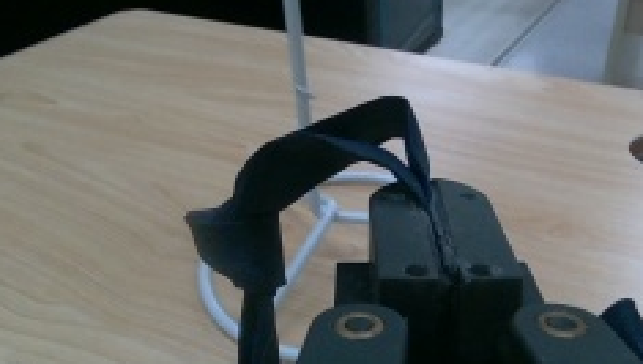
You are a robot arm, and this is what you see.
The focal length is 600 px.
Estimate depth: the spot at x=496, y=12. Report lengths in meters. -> Around 2.495m
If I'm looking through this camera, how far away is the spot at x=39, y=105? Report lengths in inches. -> Around 18.6in
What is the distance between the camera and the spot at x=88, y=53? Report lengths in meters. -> Around 0.559m
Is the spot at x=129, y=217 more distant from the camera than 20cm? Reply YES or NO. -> YES
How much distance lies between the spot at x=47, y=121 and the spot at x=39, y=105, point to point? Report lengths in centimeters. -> Around 3.4cm
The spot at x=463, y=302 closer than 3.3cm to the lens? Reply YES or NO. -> NO
